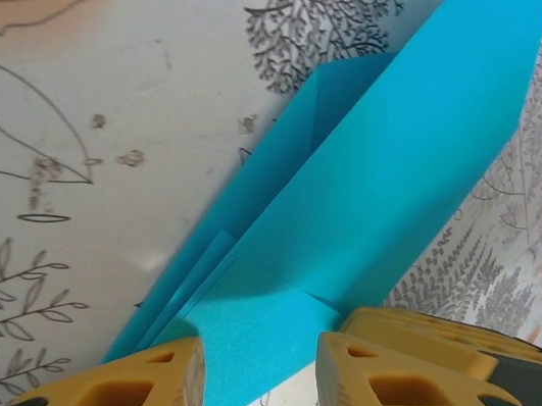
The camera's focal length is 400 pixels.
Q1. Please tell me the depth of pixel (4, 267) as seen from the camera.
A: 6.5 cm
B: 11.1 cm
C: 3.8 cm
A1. A

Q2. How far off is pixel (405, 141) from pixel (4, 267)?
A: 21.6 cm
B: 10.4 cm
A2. B

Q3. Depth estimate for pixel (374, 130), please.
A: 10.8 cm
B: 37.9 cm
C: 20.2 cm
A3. A

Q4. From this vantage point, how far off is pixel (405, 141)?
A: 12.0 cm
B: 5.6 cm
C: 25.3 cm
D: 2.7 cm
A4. A

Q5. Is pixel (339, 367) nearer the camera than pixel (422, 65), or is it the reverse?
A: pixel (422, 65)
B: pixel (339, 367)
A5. B

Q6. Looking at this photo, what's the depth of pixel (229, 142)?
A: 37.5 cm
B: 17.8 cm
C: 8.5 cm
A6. C

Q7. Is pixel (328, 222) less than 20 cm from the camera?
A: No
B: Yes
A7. B

